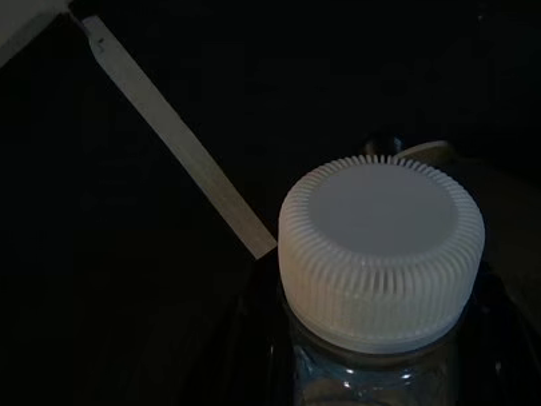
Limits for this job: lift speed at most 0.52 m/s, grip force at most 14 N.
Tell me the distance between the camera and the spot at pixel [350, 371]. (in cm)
Around 7.5 cm
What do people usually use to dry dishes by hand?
A dish towel
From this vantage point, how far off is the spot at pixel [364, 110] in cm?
Around 59.3 cm
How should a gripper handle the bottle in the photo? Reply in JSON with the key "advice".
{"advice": "Grip it gently around the sides and keep it upright, without squeezing hard or twisting the lid."}
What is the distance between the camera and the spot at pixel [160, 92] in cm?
Around 61.5 cm
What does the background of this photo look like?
Very dark, almost black
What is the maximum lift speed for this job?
0.52 m/s
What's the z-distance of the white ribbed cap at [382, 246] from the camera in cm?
Around 7.0 cm
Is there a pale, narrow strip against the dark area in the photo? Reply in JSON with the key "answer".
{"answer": "yes"}
